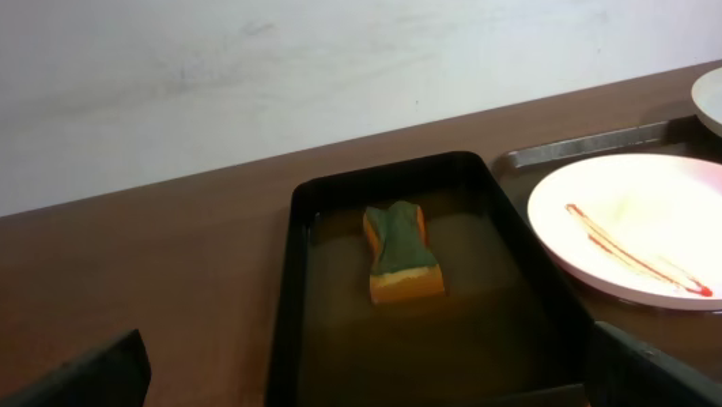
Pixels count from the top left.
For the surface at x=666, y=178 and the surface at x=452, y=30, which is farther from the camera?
the surface at x=452, y=30

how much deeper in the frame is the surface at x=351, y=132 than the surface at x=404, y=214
roughly 23.5 centimetres

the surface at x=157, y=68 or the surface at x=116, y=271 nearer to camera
the surface at x=116, y=271

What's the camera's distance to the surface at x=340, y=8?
roughly 53.6 centimetres

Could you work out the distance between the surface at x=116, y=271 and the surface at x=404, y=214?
roughly 30.0 centimetres

